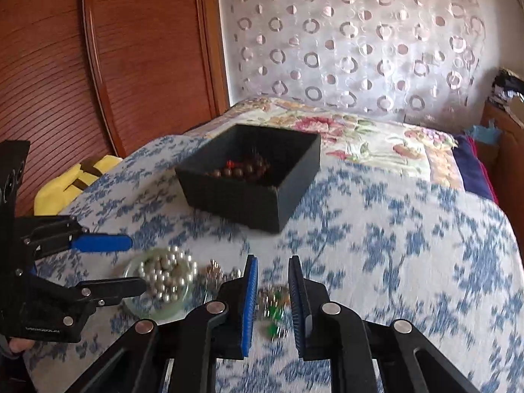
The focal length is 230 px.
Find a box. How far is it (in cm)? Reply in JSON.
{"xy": [292, 154], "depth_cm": 30.1}
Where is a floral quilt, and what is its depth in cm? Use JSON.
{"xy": [405, 149], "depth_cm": 94.1}
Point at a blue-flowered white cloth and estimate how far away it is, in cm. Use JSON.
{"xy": [426, 253], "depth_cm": 19.5}
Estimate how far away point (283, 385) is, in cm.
12.5
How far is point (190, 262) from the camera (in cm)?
21.2
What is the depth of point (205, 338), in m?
0.06
